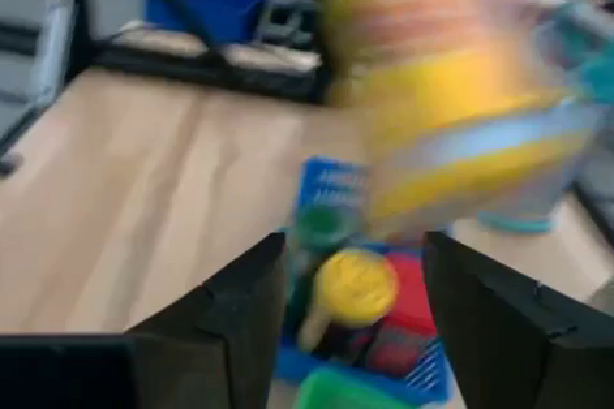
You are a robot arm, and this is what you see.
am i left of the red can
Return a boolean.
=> True
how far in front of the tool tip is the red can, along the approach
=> 137 millimetres forward.
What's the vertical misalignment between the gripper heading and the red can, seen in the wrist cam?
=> The red can is 144 millimetres down.
